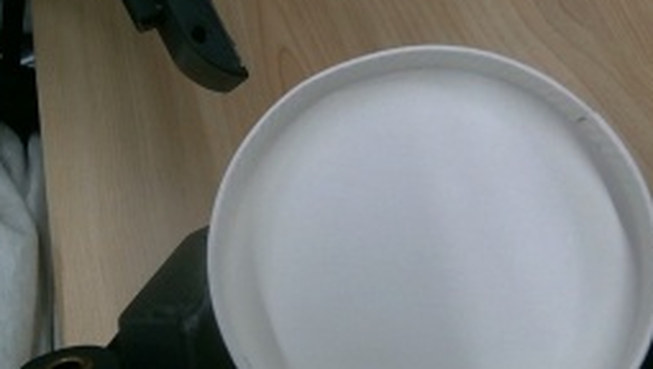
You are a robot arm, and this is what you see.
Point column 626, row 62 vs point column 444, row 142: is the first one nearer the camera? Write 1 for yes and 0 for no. 0
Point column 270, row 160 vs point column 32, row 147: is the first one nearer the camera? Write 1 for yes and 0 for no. 1
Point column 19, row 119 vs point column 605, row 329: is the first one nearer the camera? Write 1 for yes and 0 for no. 0
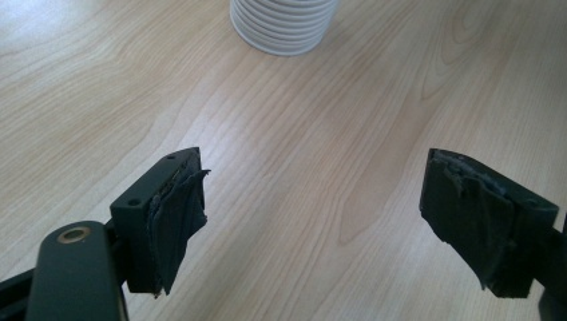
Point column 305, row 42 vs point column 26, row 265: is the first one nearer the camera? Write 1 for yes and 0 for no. 0
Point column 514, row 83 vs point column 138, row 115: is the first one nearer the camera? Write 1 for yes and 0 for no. 0
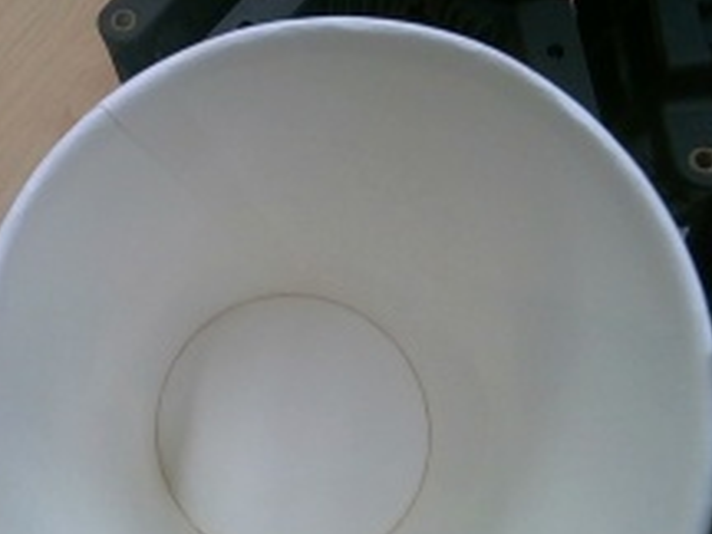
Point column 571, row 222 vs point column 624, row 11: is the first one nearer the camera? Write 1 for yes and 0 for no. 1
